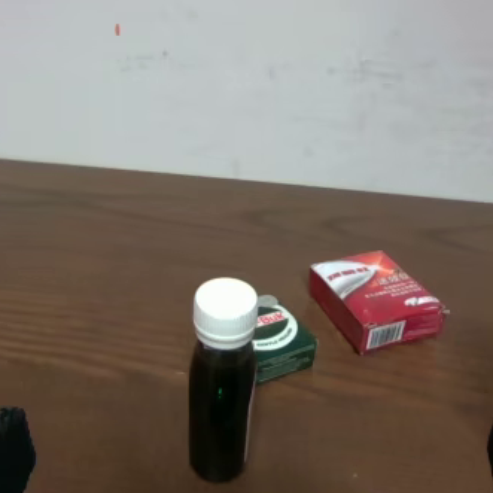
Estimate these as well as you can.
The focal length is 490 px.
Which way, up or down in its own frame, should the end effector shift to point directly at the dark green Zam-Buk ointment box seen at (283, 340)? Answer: down
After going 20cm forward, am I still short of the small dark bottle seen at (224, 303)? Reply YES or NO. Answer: NO
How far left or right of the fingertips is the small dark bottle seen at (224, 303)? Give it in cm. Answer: left 1.0cm
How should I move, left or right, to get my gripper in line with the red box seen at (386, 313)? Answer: right
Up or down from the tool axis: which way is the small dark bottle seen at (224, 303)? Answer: down
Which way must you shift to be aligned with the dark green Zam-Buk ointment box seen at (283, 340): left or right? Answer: right
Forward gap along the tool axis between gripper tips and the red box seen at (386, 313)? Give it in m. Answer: 0.225m
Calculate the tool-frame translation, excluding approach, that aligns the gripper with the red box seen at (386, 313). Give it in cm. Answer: right 10.0cm, then down 11.8cm
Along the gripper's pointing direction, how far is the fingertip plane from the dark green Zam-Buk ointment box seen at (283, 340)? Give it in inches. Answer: 7.7in
